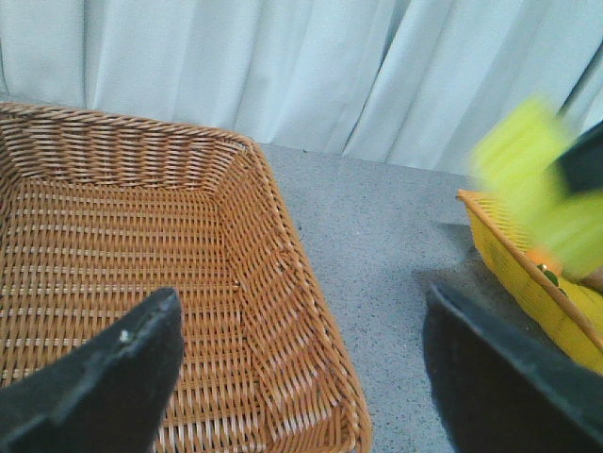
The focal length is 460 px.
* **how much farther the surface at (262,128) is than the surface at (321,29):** 85 mm
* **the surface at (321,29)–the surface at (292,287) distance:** 344 mm
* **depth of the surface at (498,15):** 608 mm
